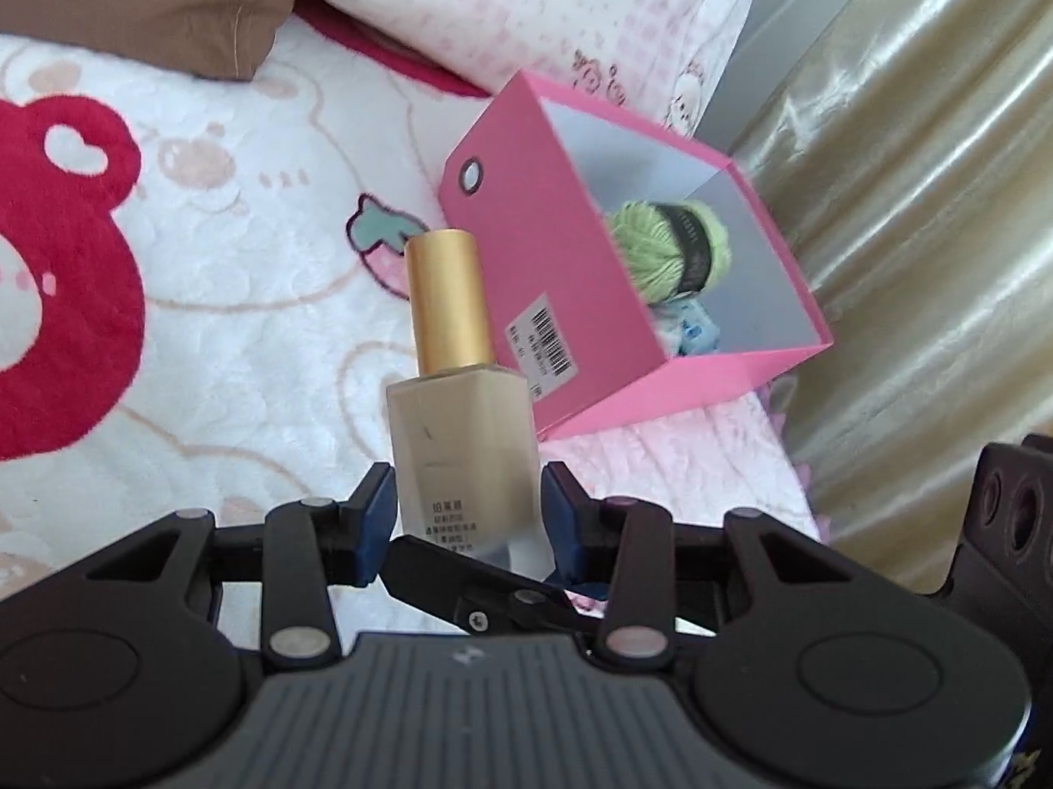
Edge to edge, the gold cap spans 22 millimeters.
In the depth comparison of the gold-capped bottle and the pink box, the closer one is the gold-capped bottle.
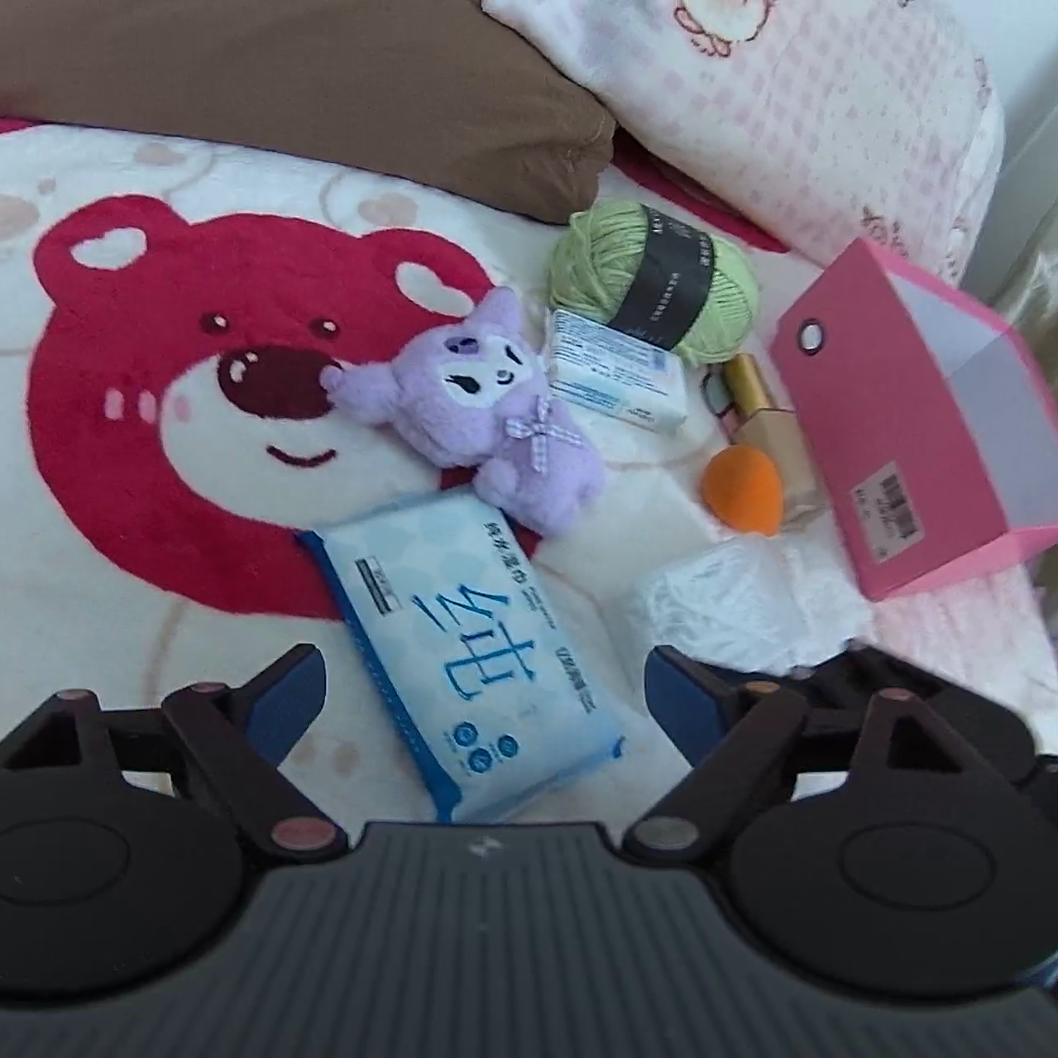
In the depth comparison of the green yarn ball and the pink checked pillow at pixel (840,121), the closer one is the green yarn ball.
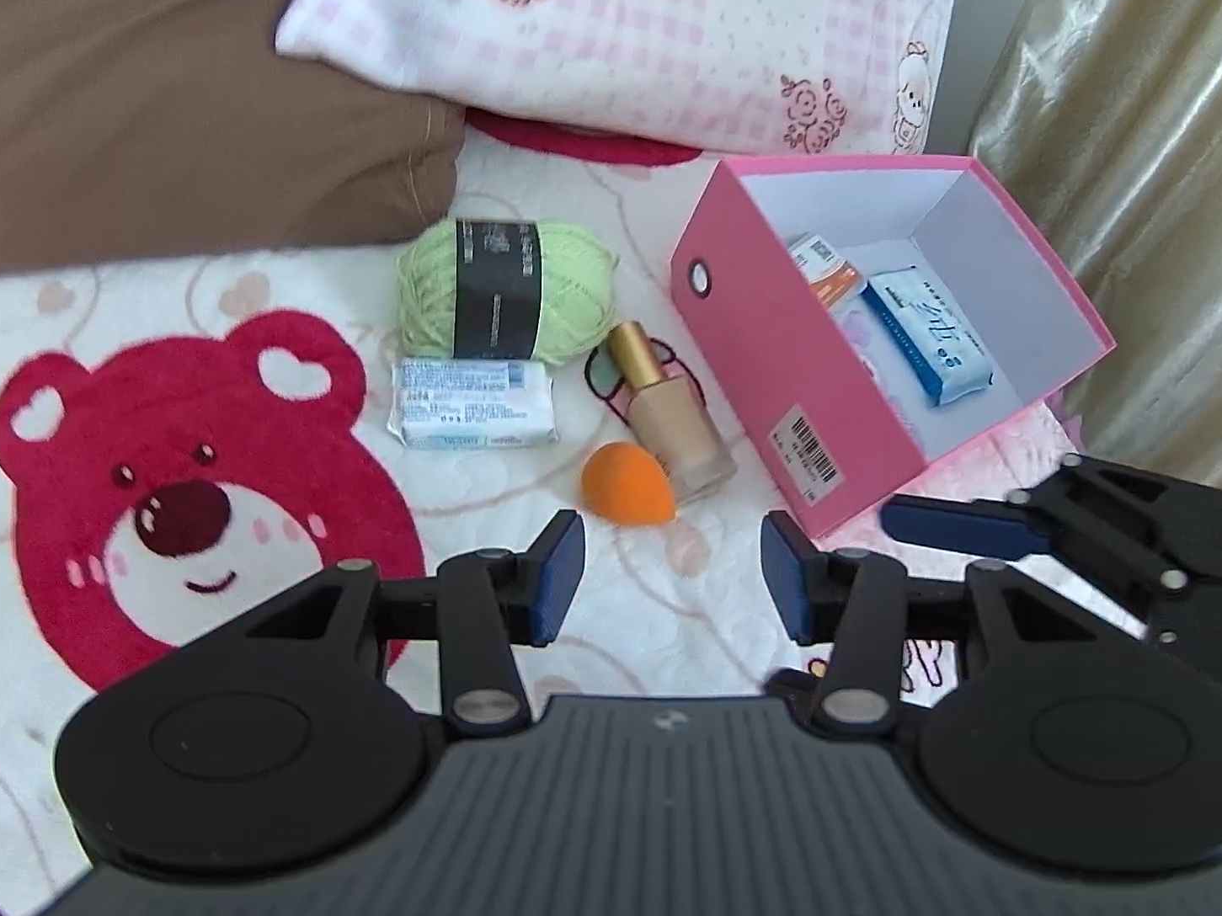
In the depth comparison of the gold cap and the pink cardboard box, the closer one is the pink cardboard box.
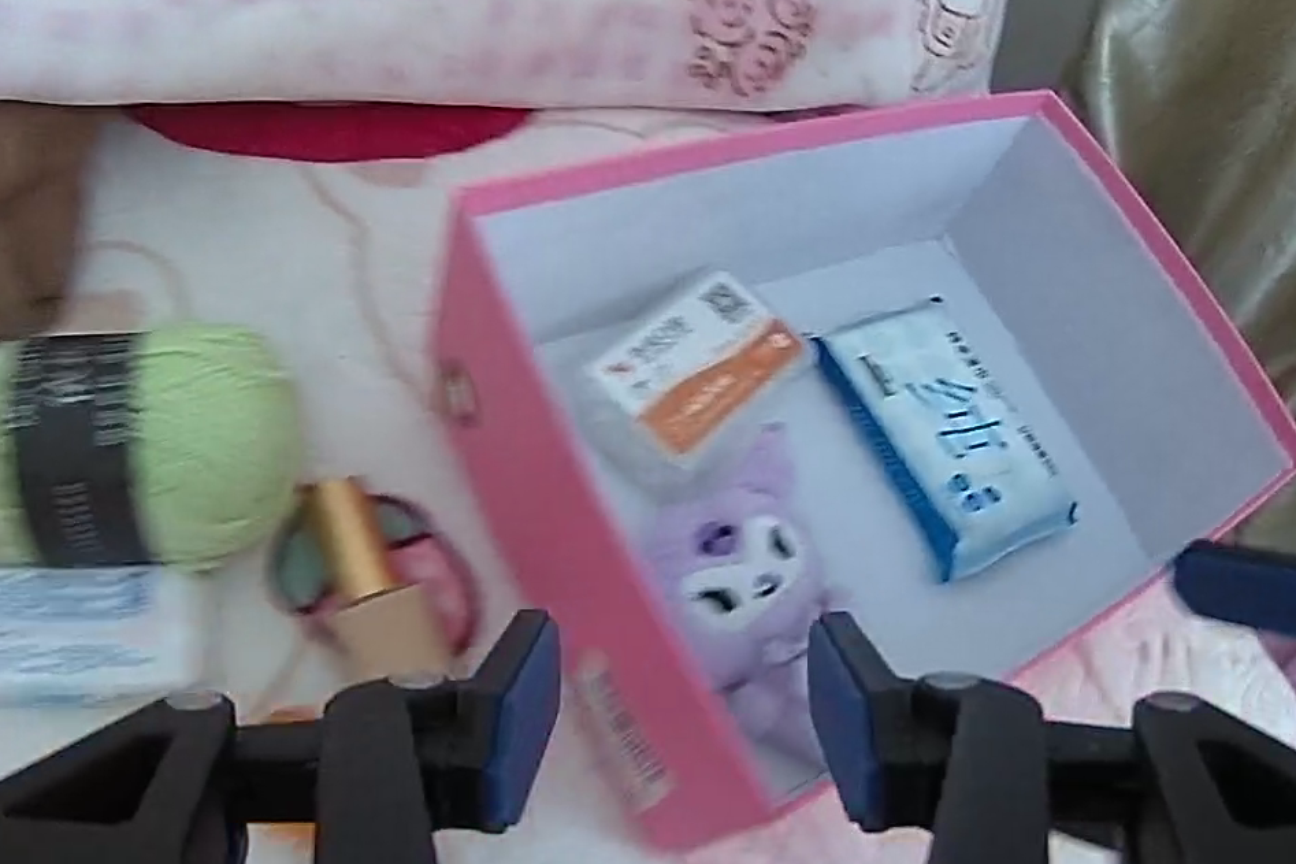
In the depth comparison of the pink cardboard box and the blue-and-white tissue pack at pixel (957,451), the closer one is the blue-and-white tissue pack.
